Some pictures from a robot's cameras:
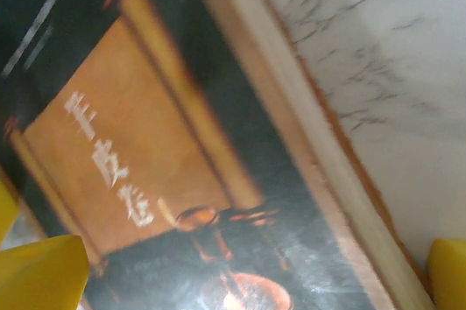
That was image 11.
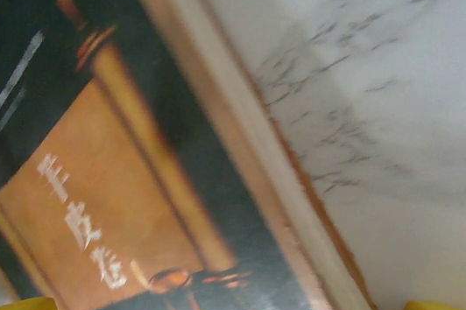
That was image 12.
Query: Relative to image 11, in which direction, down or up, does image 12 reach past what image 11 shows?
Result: Up
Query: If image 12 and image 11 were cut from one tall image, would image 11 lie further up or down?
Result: Down
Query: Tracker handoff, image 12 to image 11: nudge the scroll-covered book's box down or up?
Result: Up
